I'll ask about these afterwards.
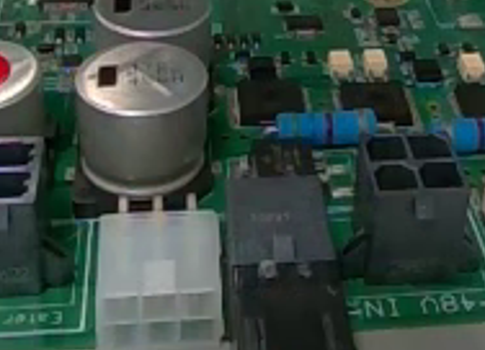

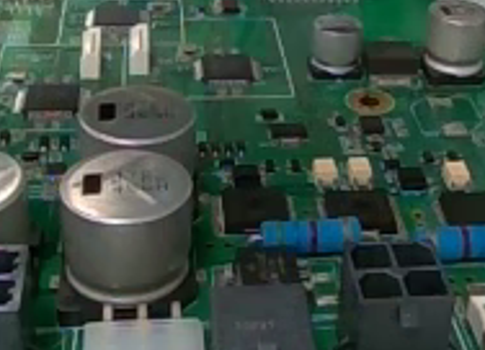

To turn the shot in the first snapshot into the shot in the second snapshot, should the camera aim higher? yes
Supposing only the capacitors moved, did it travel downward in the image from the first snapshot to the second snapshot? yes
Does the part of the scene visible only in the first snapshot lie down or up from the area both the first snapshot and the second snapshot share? down
